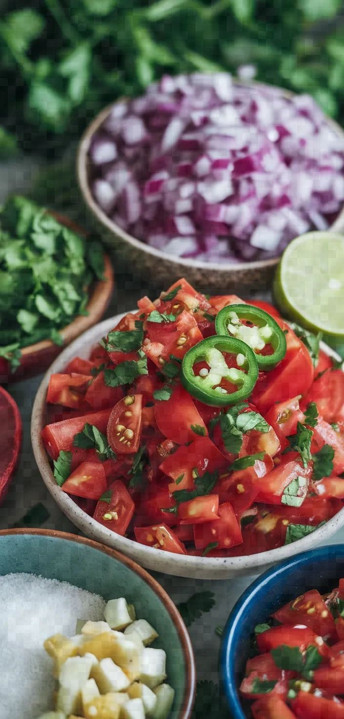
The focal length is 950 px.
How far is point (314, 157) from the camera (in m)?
0.447
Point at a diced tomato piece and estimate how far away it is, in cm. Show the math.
Location: (285, 374)
Edge pixels: (262, 412), (303, 344)
Size in pixels = √((303 - 262)² + (412 - 344)²) = 79 px
Real size ≈ 2.9 cm
Distance = focal length · real size / size in pixels = 950 · 2.9 / 79 = 34.9 cm
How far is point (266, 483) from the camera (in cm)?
32.7
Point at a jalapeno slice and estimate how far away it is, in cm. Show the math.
Location: (219, 371)
Edge pixels: (181, 376), (257, 366)
Size in pixels = √((257 - 181)² + (376 - 366)²) = 77 px
Real size ≈ 2.7 cm
Distance = focal length · real size / size in pixels = 950 · 2.7 / 77 = 33.3 cm
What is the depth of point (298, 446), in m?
0.337
